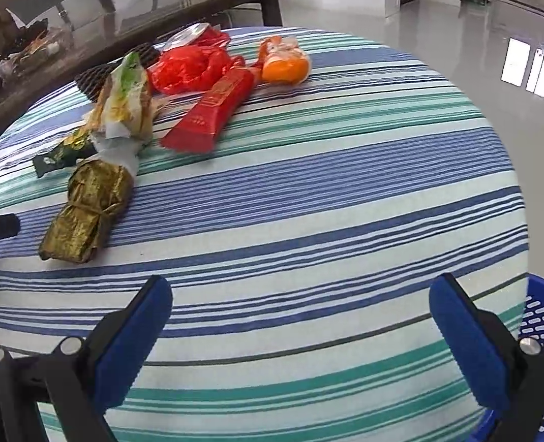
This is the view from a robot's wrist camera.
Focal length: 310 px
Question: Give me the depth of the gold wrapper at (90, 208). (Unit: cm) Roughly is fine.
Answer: Approximately 17 centimeters.

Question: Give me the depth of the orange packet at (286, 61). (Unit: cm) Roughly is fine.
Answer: Approximately 25 centimeters.

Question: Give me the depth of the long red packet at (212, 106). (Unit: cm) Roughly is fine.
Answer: Approximately 23 centimeters.

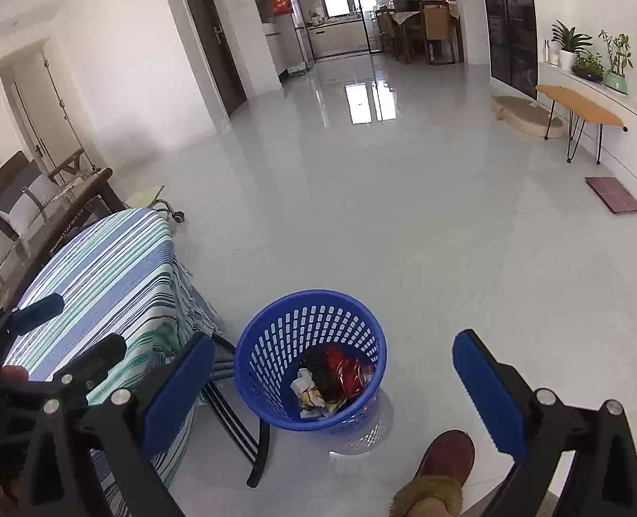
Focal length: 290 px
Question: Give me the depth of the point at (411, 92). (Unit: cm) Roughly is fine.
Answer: Approximately 210 centimeters.

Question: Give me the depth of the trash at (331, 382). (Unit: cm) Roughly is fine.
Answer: Approximately 54 centimeters.

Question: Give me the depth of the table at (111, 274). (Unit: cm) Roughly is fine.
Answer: Approximately 37 centimeters.

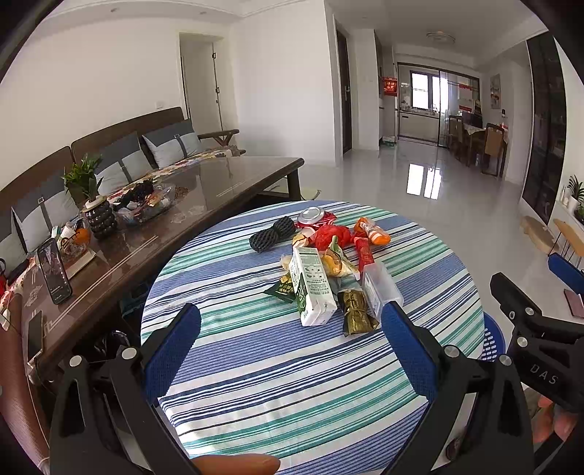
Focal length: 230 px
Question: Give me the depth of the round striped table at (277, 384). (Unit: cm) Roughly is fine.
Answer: Approximately 24 centimeters.

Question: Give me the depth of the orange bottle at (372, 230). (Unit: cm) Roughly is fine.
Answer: Approximately 46 centimeters.

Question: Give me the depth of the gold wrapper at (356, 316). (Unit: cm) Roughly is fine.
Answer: Approximately 30 centimeters.

